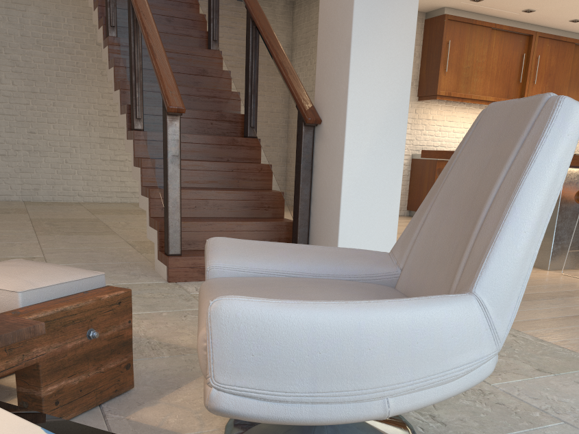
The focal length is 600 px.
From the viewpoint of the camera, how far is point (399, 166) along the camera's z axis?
3.95 metres

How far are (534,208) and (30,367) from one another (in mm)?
1414

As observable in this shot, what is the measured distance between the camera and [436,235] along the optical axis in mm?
1808

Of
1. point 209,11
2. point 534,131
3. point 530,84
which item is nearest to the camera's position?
point 534,131

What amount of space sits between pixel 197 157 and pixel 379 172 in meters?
1.56

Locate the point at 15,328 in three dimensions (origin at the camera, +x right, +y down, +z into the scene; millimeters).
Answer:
(-646, 261, 1406)

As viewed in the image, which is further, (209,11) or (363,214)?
(209,11)

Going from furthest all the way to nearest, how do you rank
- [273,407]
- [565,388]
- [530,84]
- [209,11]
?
[530,84], [209,11], [565,388], [273,407]

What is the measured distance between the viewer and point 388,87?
385cm

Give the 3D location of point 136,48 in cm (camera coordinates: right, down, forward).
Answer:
(-109, -117, 458)

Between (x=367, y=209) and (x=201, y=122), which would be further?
(x=201, y=122)

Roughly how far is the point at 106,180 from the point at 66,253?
4441mm

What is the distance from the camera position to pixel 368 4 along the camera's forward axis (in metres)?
3.73

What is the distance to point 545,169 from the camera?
1.48 m

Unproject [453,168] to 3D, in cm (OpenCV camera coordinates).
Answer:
(50, -15, 188)

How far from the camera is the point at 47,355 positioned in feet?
5.48

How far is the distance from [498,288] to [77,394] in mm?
1262

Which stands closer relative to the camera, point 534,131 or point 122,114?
point 534,131

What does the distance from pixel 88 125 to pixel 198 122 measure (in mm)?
4264

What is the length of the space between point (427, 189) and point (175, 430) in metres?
7.51

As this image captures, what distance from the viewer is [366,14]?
12.3ft

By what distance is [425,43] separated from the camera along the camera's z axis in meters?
8.92

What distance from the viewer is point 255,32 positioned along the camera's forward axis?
4927 millimetres
